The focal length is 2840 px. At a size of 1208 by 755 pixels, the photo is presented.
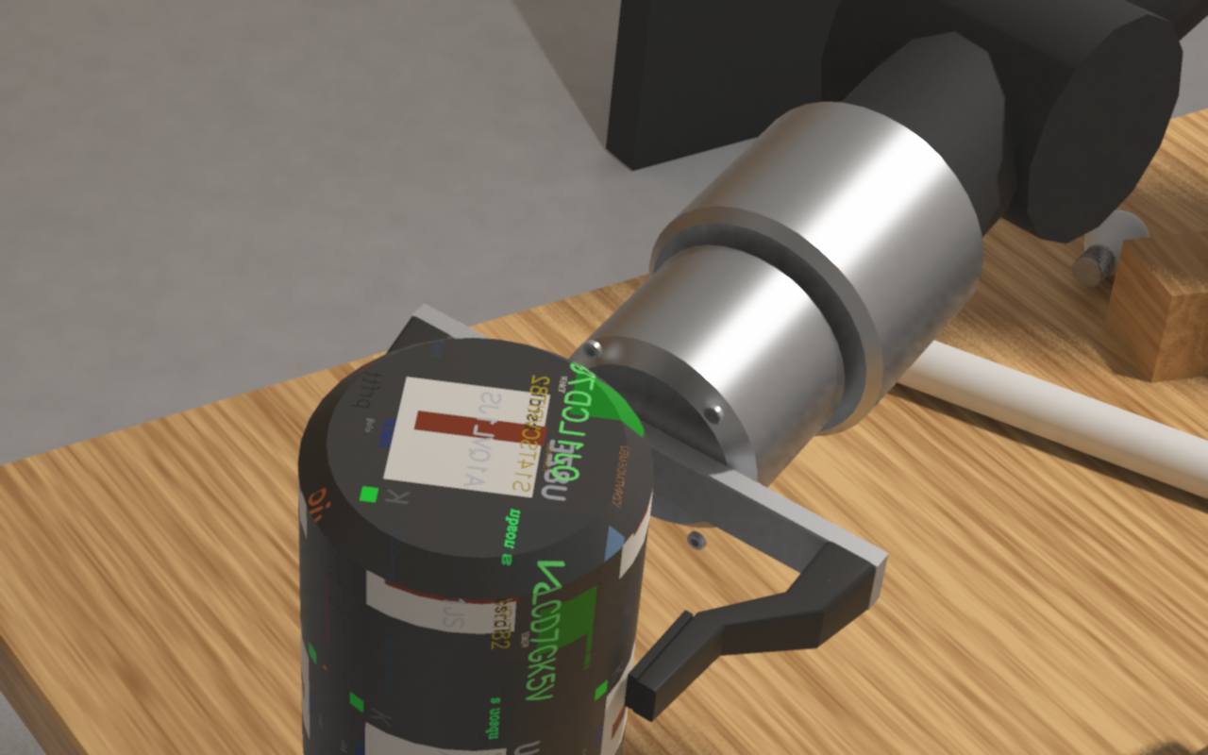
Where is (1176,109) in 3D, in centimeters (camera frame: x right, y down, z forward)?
(69.4, -32.5, 343.5)

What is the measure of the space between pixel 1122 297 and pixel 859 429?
167 millimetres

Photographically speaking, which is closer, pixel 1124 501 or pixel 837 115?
pixel 837 115

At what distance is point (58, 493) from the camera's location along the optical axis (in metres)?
1.235

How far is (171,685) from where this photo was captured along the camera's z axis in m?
1.140

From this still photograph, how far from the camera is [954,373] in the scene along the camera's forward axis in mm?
1337

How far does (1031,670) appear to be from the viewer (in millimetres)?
1196

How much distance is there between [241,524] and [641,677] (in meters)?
0.630

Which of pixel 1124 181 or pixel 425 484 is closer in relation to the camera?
pixel 425 484

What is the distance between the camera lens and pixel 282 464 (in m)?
1.266

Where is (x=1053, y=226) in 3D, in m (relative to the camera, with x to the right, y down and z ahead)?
(0.122, -0.041, 0.768)

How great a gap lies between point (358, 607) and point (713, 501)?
0.374 feet

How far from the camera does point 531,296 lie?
2.969 metres

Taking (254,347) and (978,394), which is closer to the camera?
(978,394)

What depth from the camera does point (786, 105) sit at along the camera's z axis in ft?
10.765

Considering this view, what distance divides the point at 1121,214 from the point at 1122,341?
78mm

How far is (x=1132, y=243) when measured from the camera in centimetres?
139.0
